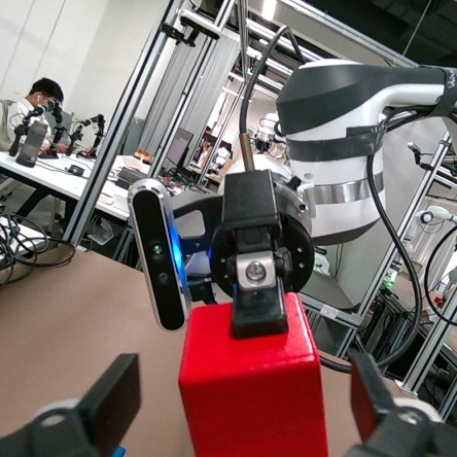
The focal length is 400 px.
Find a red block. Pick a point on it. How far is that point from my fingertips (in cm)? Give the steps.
Where the fingertips would meet: at (245, 365), depth ≈ 16.4 cm
Red block: at (250, 390), depth ≈ 16.3 cm
Ahead = object depth - fingertip depth = 16.3 - 16.4 = -0.1 cm
Right of the fingertips ≈ 0.2 cm
Down from the fingertips ≈ 1.0 cm
Straight-line distance = √(ahead² + right² + down²) = √((-0.1)² + 0.2² + 1.0²) = 1.0 cm
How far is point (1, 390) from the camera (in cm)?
58.1
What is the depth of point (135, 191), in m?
0.285
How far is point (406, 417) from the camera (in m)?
0.106
